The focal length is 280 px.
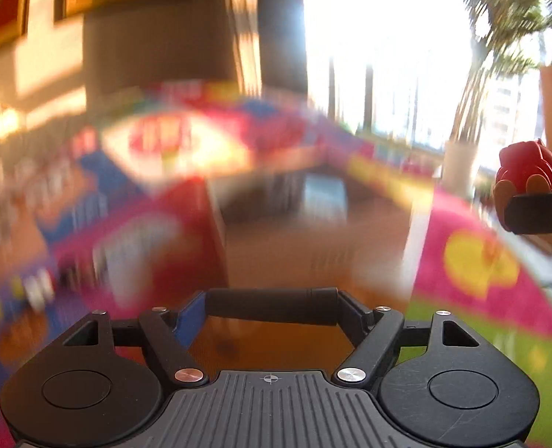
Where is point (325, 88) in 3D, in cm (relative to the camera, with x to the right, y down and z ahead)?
(65.5, -179.1, 330.0)

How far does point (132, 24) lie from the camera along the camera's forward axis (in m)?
0.968

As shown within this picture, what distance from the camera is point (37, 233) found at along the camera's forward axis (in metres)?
0.285

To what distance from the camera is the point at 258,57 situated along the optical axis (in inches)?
39.32

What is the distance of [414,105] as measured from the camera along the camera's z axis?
2.384 meters

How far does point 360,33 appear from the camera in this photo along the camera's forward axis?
2.409m

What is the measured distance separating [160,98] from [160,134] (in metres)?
0.162

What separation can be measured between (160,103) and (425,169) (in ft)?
2.112

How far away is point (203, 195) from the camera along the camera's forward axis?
434 millimetres

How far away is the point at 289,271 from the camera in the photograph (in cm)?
24.5

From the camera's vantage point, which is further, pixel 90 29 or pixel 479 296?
pixel 90 29

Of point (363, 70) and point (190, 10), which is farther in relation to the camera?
point (363, 70)

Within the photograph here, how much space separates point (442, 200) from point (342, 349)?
1.251 ft

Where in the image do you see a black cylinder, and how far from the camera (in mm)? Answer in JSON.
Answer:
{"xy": [269, 304], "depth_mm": 137}

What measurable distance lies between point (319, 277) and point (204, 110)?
1.568 ft

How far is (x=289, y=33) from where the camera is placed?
105.8 cm

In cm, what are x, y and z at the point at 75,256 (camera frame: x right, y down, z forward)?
(-26.5, 4.2, 29.3)

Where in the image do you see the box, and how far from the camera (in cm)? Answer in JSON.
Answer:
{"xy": [318, 249], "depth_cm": 24.5}

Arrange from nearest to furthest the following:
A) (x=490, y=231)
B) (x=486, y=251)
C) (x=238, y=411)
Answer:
(x=238, y=411)
(x=486, y=251)
(x=490, y=231)
